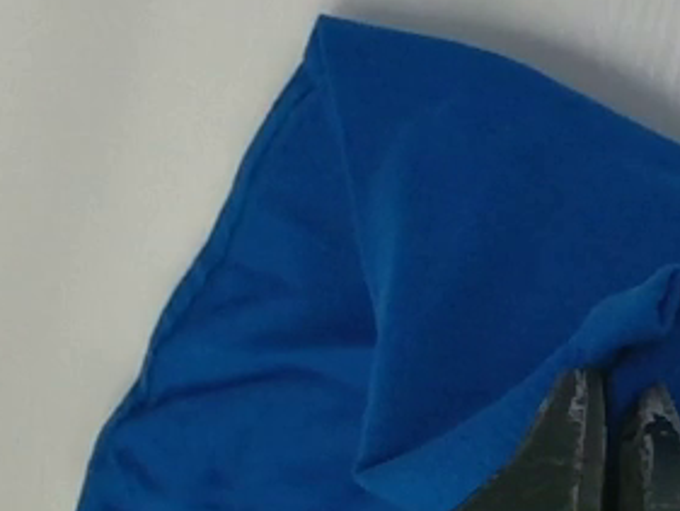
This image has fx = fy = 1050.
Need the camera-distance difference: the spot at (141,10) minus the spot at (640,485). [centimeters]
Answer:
18.8
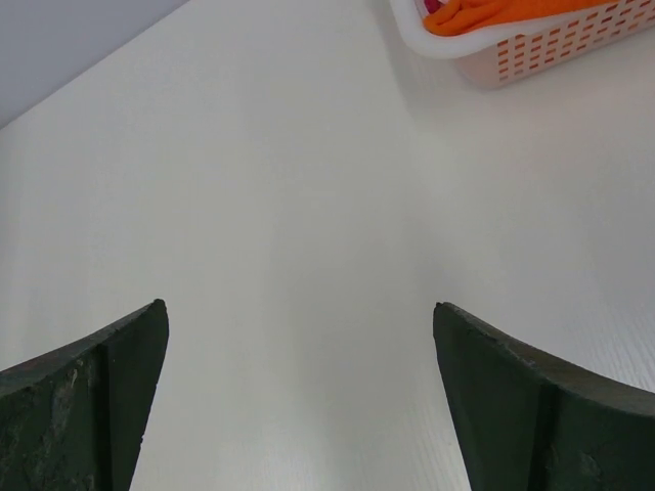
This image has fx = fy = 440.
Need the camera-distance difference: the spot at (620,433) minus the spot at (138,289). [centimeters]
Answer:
-39.4
